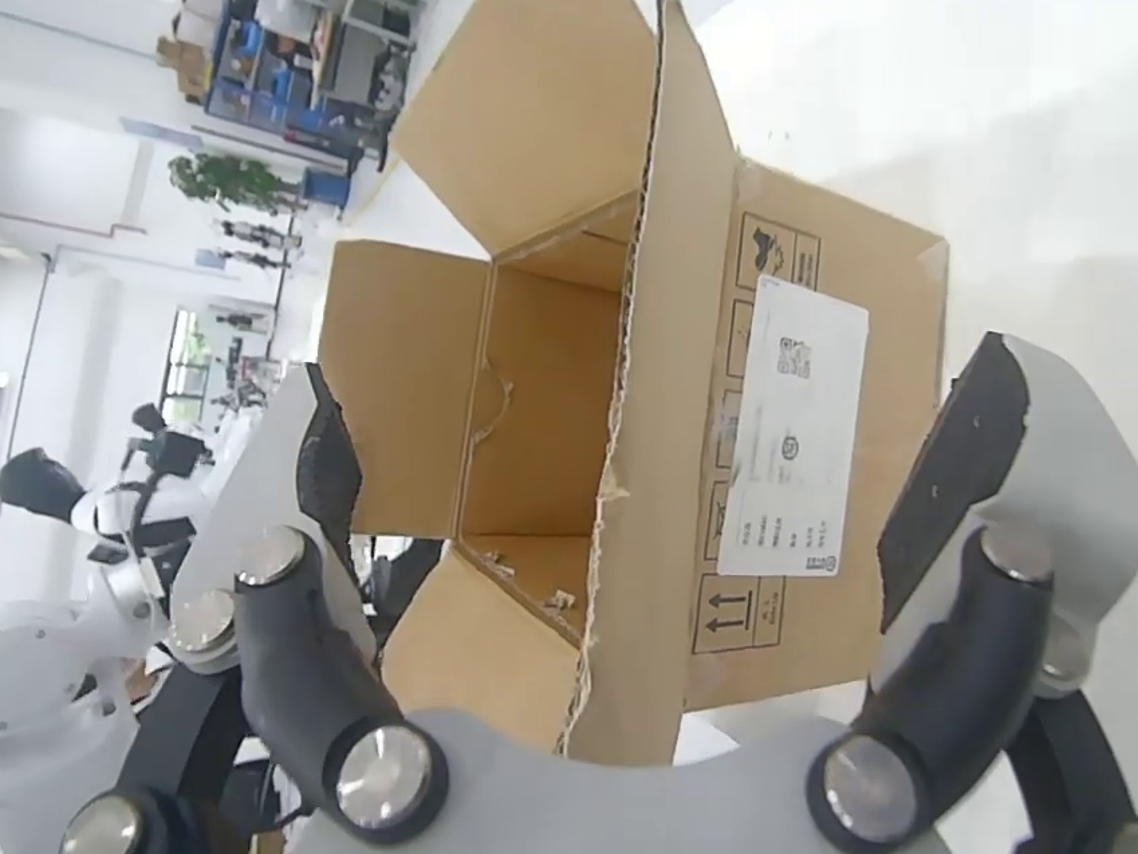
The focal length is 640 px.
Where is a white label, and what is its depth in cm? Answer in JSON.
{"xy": [794, 443], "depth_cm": 28.3}
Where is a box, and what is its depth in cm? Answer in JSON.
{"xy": [538, 404], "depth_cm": 53.9}
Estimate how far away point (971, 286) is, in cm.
33.3
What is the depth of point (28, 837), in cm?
41.7
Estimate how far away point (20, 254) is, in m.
5.418
